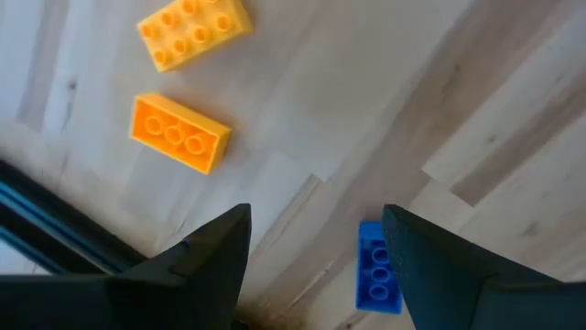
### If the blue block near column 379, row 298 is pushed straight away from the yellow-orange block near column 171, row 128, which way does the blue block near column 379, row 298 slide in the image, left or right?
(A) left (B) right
B

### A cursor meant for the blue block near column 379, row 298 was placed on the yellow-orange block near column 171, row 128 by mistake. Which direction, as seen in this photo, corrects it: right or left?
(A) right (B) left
A

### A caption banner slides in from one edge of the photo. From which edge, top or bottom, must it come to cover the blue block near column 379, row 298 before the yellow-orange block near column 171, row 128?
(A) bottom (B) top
A

